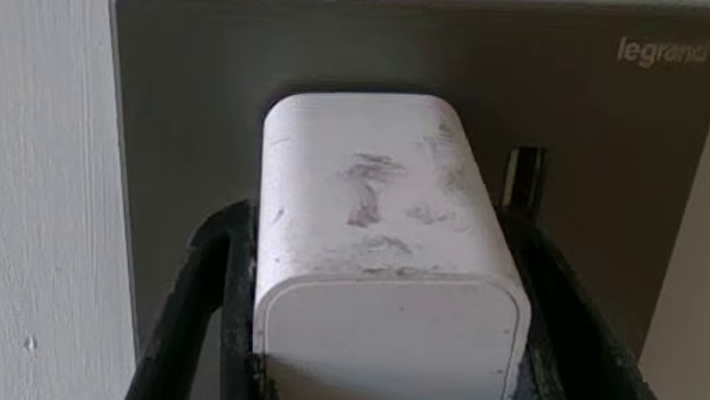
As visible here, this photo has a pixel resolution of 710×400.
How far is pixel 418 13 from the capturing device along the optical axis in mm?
127

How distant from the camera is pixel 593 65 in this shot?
0.132 m

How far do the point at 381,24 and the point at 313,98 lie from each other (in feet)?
0.045

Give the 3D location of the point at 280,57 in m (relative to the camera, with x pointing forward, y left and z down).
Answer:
(0.128, 0.011, -0.020)

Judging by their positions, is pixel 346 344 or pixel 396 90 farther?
pixel 396 90

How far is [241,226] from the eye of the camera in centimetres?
12.5

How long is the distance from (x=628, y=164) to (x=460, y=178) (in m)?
0.038

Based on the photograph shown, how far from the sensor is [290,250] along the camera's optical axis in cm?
9.8

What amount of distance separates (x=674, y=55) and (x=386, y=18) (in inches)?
1.65

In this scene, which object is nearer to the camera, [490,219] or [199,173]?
[490,219]

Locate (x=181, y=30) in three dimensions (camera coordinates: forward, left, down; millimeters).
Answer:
(125, 24, -23)

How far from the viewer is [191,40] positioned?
0.413ft

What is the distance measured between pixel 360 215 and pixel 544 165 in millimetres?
45

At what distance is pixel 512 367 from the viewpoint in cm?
10.0

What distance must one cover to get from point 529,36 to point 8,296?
0.316 ft

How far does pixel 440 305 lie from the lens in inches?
3.77

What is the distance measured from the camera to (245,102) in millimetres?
130

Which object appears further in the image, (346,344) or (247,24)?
(247,24)

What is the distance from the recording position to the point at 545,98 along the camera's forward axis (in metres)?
0.134

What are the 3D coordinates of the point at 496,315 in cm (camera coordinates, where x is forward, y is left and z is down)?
(9.7, -1.5, 1.2)

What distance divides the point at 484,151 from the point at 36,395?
9.3 centimetres
